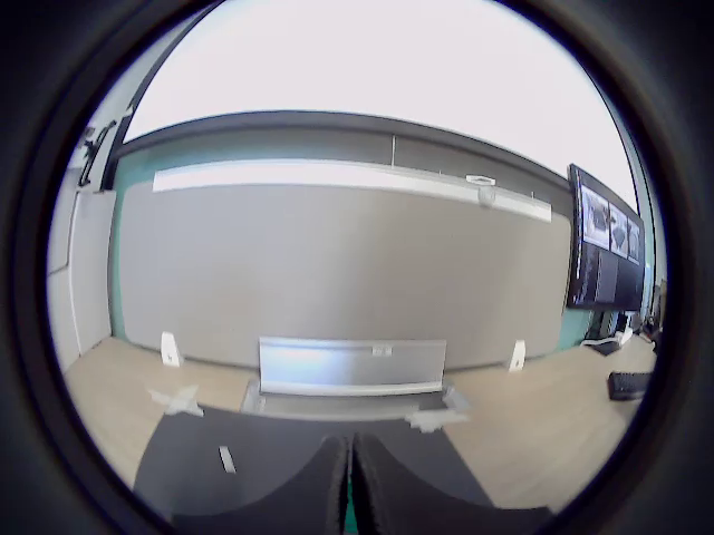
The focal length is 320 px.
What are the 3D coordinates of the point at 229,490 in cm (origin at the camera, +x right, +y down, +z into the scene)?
(-13.4, 22.1, 19.9)

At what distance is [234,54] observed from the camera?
387 millimetres

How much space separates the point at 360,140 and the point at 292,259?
222 millimetres

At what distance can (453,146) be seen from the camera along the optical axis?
1.606 ft

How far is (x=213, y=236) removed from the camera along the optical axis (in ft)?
1.47

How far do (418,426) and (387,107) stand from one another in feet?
1.64

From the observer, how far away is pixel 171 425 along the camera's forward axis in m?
0.28

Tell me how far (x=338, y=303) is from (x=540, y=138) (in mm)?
558

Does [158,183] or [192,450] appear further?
[158,183]

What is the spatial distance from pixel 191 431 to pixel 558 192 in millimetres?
816

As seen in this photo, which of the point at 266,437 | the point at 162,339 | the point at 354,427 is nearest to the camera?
the point at 266,437

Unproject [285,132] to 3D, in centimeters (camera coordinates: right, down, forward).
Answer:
(-12.4, -23.9, 45.6)

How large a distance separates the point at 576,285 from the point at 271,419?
66.9 centimetres

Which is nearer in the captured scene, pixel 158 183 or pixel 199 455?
pixel 199 455

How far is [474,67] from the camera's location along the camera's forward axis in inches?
17.87

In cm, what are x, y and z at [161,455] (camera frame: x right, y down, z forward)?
(-23.5, 21.2, 20.1)

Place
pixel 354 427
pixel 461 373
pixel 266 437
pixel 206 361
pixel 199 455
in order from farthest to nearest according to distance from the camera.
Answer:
pixel 461 373
pixel 206 361
pixel 354 427
pixel 266 437
pixel 199 455

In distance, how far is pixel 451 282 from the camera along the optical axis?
521 mm

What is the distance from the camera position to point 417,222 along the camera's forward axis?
49.4cm

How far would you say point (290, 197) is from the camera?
0.46 meters

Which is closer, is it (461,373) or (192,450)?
(192,450)

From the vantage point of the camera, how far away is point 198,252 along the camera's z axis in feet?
1.47

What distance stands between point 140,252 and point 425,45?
2.294ft
